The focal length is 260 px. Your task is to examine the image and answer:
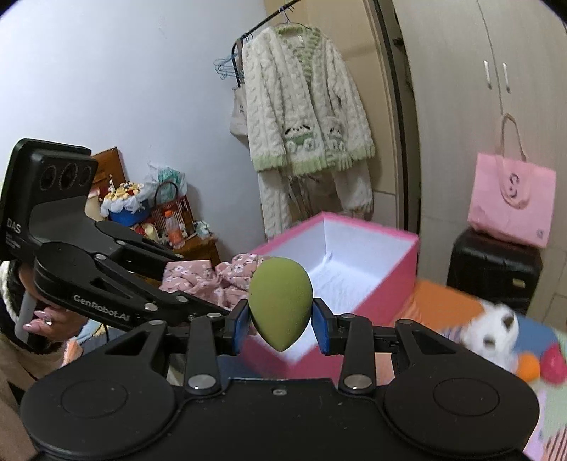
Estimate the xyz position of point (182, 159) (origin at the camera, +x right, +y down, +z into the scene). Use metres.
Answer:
(-0.533, -0.481, 1.338)

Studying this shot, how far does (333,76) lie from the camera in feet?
3.044

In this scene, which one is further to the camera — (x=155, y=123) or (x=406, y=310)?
(x=155, y=123)

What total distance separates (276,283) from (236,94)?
146.5cm

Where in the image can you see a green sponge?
(281, 301)

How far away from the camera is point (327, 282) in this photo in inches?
19.29

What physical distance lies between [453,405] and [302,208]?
5.203 feet

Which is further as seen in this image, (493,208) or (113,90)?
(113,90)

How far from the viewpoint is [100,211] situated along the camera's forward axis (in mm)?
1034

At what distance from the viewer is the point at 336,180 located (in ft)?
4.059

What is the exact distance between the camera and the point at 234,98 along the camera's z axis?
132.7cm

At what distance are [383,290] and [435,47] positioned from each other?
3.050 ft

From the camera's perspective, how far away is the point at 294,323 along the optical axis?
0.436ft

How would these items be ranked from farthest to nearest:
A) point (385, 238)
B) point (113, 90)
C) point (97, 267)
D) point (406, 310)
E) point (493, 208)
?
point (113, 90)
point (493, 208)
point (385, 238)
point (406, 310)
point (97, 267)

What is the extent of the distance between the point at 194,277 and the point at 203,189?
139.3cm

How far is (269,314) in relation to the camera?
13.3cm

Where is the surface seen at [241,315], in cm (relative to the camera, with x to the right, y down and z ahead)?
(-1.7, 3.2, 12.0)

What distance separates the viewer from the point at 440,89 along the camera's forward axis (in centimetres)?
69.3
